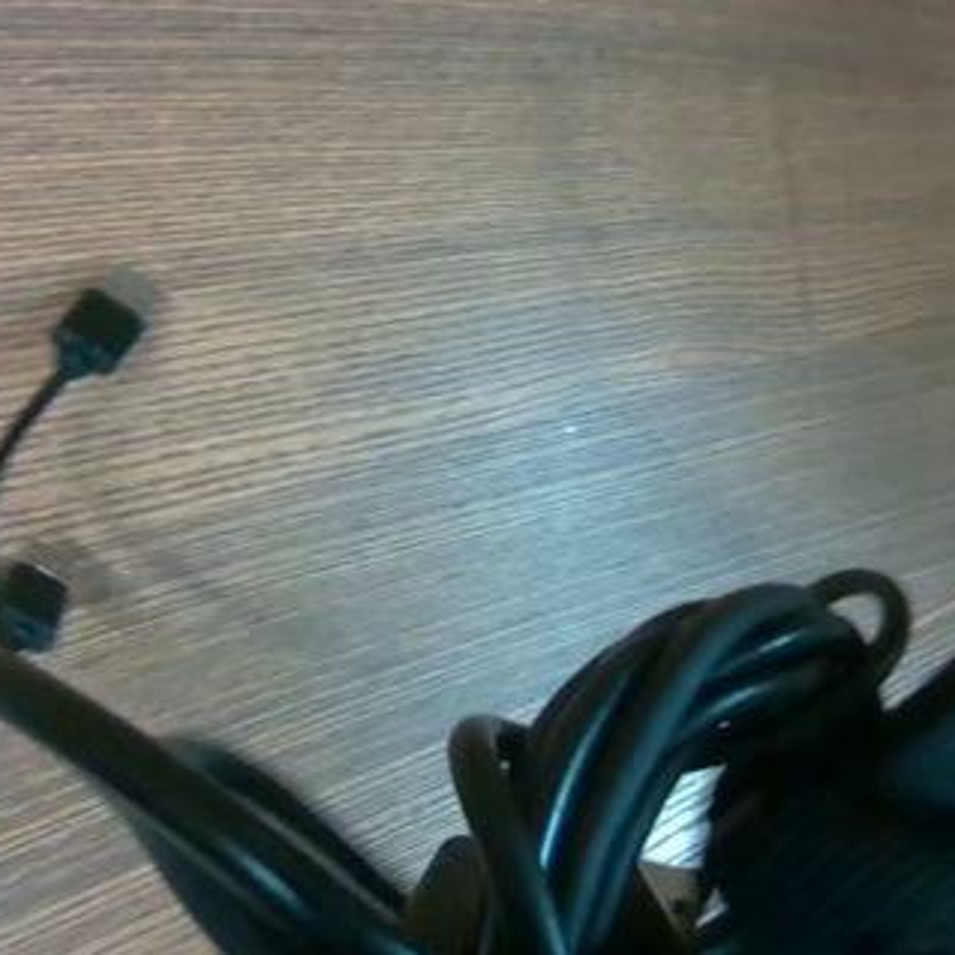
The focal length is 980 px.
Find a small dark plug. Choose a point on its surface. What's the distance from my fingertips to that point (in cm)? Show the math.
Where the fingertips would meet: at (529, 888), depth ≈ 9.5 cm
Small dark plug: at (100, 328), depth ≈ 22.5 cm
Ahead = object depth − fingertip depth = 22.5 − 9.5 = 13.0 cm
Right of the fingertips ≈ -10.1 cm
Down from the fingertips ≈ -8.4 cm
Total distance = √(ahead² + right² + down²) = √(13.0² + (-10.1)² + (-8.4)²) = 18.5 cm
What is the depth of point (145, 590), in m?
0.234
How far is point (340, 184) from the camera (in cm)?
26.2
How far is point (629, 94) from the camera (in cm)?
31.7
